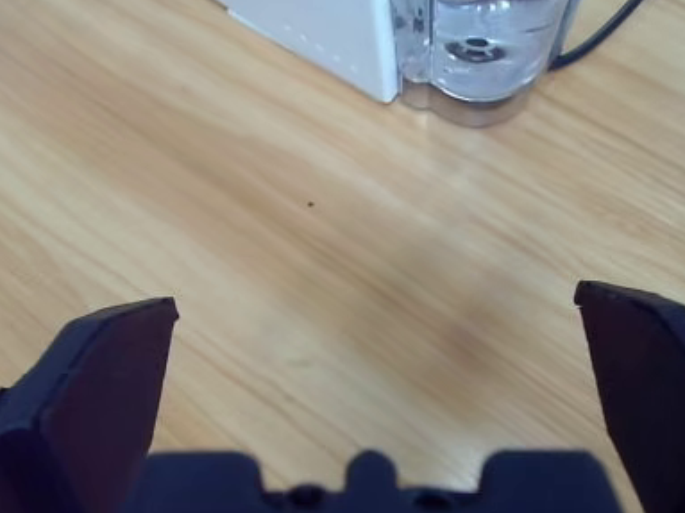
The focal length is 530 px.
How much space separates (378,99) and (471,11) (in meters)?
0.095

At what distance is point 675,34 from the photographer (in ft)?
1.025

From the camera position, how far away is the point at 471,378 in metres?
0.270

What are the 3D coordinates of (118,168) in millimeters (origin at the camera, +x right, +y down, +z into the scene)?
(-136, -52, 342)

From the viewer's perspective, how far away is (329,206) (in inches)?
12.30

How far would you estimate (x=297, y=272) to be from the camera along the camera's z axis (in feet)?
0.994

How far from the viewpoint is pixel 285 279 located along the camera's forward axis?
0.993ft

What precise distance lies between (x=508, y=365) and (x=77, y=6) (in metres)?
0.363

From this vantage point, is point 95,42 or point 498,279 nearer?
point 498,279

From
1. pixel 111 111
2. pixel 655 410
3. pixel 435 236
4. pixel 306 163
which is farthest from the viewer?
pixel 111 111

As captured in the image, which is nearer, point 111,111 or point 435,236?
point 435,236

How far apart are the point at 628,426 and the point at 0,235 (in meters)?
0.363

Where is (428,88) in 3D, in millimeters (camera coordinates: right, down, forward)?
(47, -90, 301)

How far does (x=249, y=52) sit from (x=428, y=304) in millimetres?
196

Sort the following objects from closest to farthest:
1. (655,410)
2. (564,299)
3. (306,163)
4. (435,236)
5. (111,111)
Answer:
(655,410) → (564,299) → (435,236) → (306,163) → (111,111)

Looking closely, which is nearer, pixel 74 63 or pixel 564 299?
pixel 564 299

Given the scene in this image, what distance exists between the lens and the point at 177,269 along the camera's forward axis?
12.38 inches

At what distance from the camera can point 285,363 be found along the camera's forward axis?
0.942 ft

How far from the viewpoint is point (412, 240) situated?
0.299 metres

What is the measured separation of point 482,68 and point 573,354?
0.150 metres

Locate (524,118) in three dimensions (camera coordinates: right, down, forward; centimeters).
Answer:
(10.4, -7.8, 31.1)

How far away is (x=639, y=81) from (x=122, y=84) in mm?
311

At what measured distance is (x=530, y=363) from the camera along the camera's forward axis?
0.268 m
